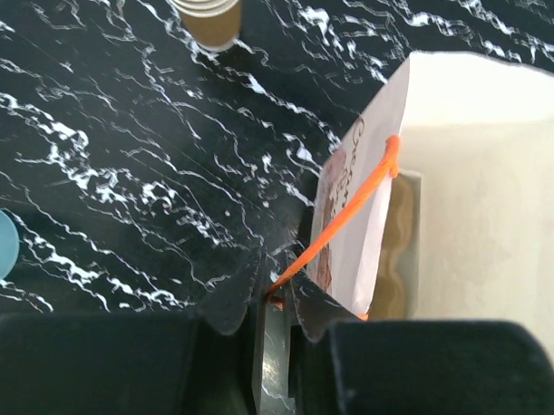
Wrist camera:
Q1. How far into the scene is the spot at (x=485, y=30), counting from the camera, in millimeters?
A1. 475

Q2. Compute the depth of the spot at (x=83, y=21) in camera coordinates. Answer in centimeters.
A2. 46.5

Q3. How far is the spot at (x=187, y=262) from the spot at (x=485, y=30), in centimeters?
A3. 50.1

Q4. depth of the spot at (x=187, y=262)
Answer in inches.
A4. 17.0

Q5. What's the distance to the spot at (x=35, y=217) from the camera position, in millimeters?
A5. 435

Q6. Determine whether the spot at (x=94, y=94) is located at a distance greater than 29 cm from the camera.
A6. yes

